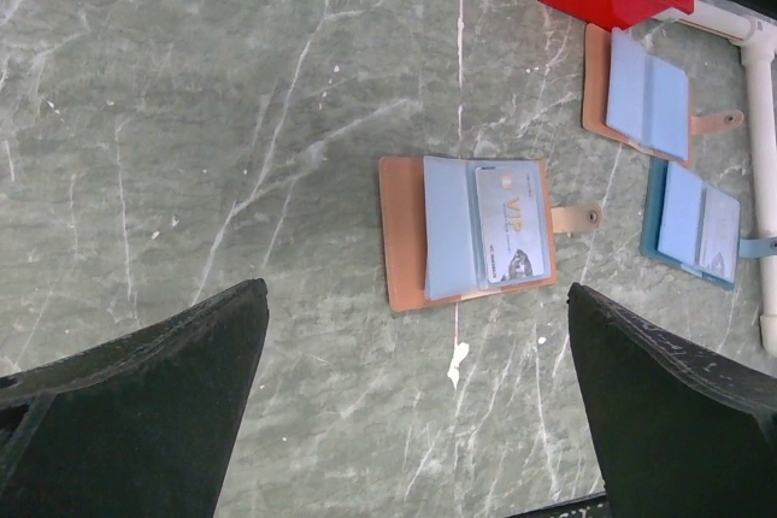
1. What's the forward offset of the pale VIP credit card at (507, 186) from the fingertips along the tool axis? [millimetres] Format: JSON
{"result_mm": 204}
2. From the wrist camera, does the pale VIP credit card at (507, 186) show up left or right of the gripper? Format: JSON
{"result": "right"}
